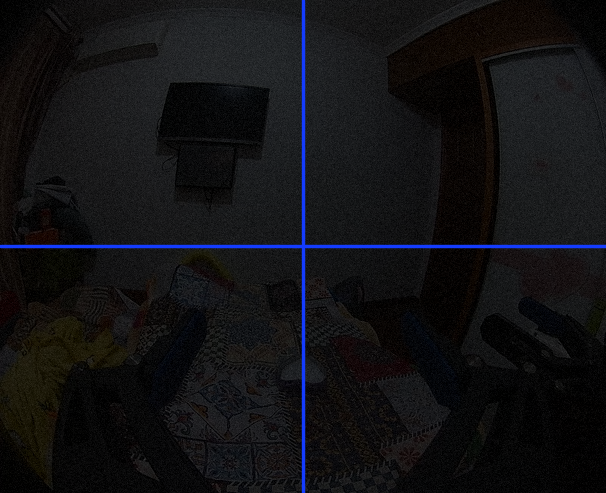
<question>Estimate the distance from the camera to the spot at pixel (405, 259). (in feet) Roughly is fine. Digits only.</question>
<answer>7</answer>
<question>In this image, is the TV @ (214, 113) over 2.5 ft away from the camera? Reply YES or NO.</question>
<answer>YES.</answer>
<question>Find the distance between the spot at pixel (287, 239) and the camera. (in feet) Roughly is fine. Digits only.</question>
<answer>6</answer>
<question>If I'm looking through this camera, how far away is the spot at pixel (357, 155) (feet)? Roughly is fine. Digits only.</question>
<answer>6</answer>
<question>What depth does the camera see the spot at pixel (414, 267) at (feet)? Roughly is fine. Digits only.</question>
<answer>7</answer>
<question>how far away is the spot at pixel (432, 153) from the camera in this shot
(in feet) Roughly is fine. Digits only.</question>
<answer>7</answer>
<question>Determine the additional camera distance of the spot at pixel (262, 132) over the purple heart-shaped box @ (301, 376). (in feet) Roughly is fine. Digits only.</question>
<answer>3</answer>
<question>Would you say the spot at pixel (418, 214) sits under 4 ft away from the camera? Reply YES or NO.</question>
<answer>NO.</answer>
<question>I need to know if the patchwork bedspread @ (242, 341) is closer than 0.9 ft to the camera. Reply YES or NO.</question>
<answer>NO.</answer>
